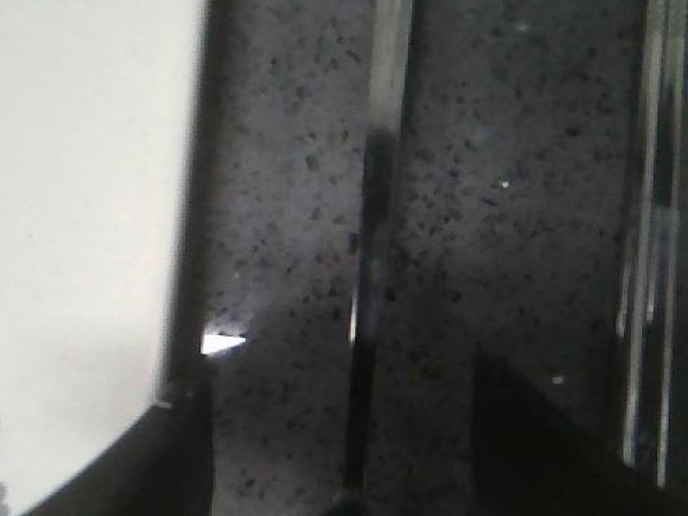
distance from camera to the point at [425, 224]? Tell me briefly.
14.9 cm.

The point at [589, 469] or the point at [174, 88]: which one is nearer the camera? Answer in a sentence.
It's the point at [589, 469].

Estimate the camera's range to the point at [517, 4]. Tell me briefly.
Maybe 14.6 cm.

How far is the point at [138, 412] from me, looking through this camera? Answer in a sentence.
It's 15.2 cm away.

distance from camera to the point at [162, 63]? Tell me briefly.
Roughly 14.8 cm.

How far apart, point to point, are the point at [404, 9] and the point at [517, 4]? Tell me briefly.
Roughly 2.4 cm in a straight line.

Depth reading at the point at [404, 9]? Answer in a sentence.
It's roughly 14.7 cm from the lens.

